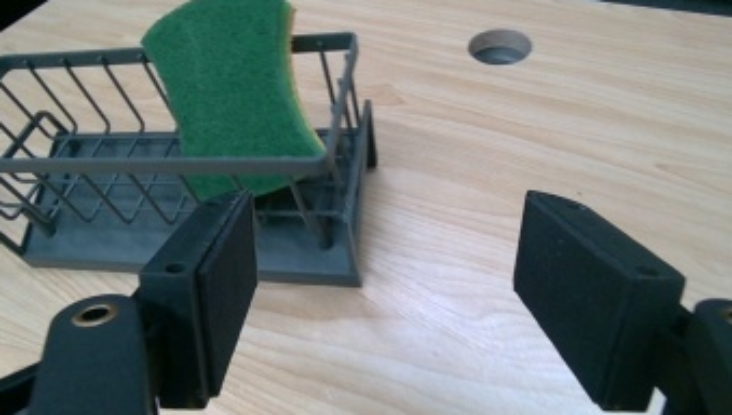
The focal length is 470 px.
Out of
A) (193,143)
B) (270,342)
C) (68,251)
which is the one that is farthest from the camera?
(68,251)

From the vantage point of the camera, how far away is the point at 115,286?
0.289m

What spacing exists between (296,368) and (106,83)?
348 millimetres

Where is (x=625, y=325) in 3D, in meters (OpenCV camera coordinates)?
(0.039, 0.018, 0.071)

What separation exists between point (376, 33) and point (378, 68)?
0.167ft

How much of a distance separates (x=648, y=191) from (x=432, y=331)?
0.157 meters

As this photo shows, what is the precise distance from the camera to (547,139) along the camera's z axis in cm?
31.9

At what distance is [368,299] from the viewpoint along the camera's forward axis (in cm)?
26.2

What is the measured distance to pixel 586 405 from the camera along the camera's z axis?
0.711 feet

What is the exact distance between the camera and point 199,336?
0.231 feet

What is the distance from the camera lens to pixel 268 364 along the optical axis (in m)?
0.246

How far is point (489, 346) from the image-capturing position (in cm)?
23.8

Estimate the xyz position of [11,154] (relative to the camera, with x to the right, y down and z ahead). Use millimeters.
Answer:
(-225, -34, 288)

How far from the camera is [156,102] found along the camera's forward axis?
0.404m

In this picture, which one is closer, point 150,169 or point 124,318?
point 124,318

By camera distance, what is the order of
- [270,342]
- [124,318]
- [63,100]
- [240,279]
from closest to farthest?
[124,318] < [240,279] < [270,342] < [63,100]

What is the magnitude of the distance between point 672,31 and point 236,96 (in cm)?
34.4

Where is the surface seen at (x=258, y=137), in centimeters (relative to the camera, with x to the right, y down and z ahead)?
(-5.3, -3.4, 22.7)

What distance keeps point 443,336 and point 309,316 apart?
0.240 feet

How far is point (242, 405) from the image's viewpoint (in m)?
0.235

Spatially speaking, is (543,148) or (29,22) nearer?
(543,148)

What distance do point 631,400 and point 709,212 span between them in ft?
0.814

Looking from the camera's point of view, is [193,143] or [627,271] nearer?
[627,271]
